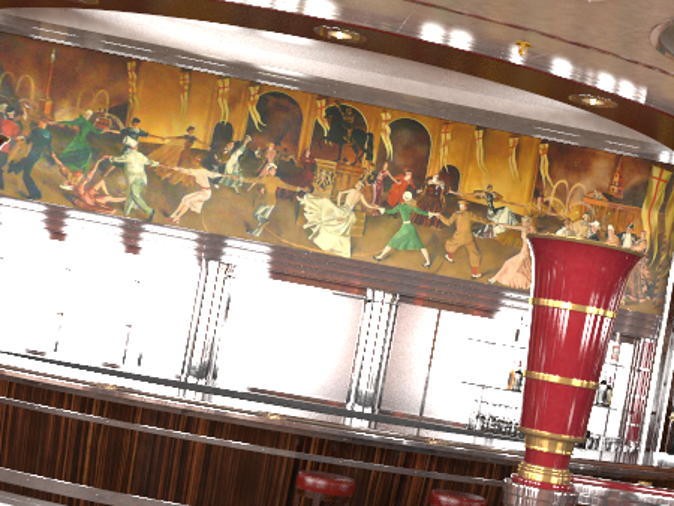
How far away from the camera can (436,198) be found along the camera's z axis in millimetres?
11380

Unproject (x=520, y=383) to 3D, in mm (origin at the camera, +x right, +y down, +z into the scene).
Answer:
(1580, 1130, 11335)

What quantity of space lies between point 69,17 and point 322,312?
321 centimetres

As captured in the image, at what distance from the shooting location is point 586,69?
8762 millimetres

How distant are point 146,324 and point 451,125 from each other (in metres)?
3.10

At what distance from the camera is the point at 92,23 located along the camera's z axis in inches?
447

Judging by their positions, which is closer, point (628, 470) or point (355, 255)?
point (628, 470)

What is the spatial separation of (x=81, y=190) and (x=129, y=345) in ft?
4.43

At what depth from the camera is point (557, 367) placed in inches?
158

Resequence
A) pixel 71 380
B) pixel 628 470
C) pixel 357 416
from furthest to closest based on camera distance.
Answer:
pixel 357 416, pixel 628 470, pixel 71 380

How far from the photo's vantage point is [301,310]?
11.5 meters

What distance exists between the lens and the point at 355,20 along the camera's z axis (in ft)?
28.2

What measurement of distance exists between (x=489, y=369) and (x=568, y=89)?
3.20 metres

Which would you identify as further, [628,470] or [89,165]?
[89,165]

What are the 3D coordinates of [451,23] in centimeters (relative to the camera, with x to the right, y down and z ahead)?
(71, -142, 825)

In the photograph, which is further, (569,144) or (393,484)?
(569,144)

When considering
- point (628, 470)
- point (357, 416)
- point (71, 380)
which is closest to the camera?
point (71, 380)

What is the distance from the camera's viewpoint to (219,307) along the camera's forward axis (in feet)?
37.2

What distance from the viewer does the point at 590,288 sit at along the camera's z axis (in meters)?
4.00

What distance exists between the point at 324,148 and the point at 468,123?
1.24 metres

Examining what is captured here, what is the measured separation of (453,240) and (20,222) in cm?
359

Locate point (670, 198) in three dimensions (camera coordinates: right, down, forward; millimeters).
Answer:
(2908, -482, 11415)

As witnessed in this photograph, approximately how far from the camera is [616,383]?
1153cm
